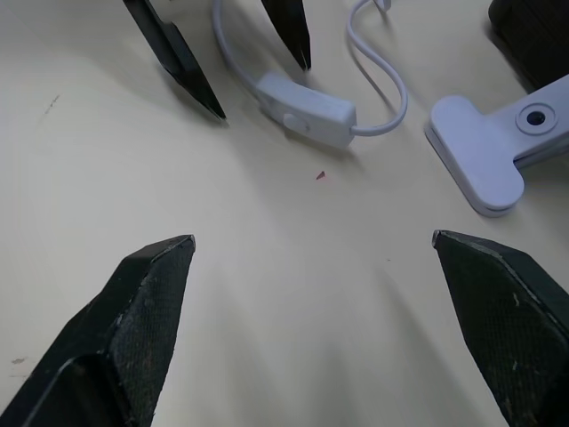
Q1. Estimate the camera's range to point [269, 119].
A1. I'd estimate 0.211 m.

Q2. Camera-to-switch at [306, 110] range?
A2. 0.187 m.

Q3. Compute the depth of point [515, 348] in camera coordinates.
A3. The camera is 0.066 m from point [515, 348].

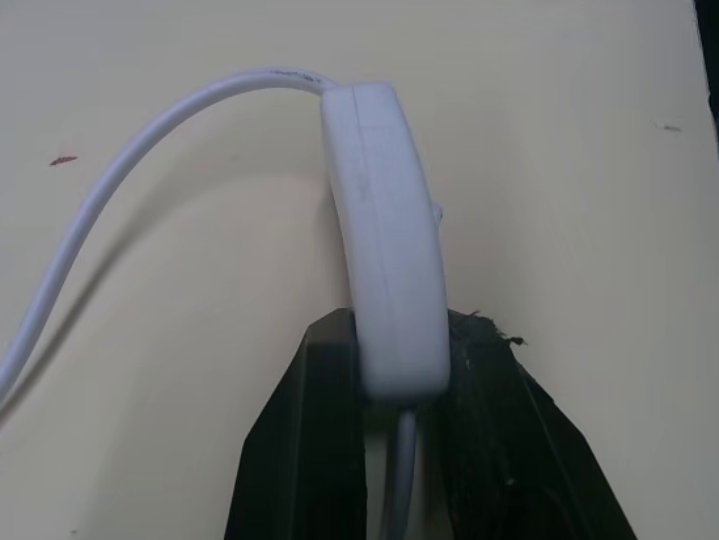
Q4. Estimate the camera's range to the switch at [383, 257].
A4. I'd estimate 0.078 m.

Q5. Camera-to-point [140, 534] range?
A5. 0.090 m.

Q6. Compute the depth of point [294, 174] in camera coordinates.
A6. The camera is 0.128 m from point [294, 174].

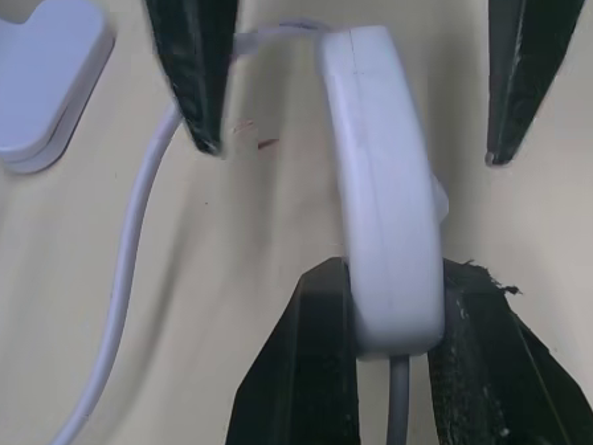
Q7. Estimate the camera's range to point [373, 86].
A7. I'd estimate 0.082 m.

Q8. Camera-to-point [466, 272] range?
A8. 0.077 m.

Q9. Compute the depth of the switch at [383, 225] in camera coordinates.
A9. The camera is 0.075 m from the switch at [383, 225].

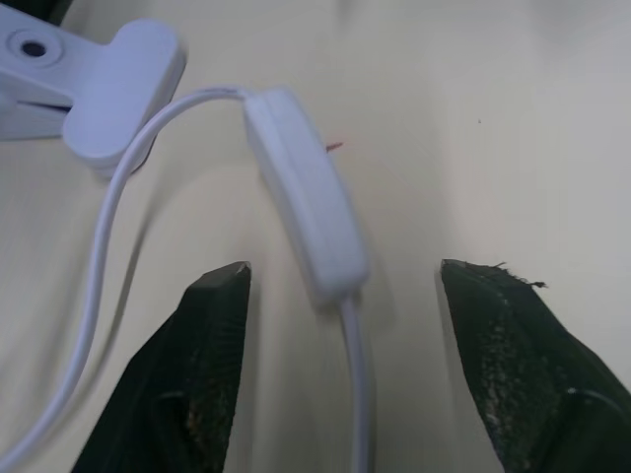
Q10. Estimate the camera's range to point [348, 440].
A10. I'd estimate 0.101 m.

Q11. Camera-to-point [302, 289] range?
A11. 0.121 m.

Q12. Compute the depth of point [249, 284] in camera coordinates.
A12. The camera is 0.115 m from point [249, 284].

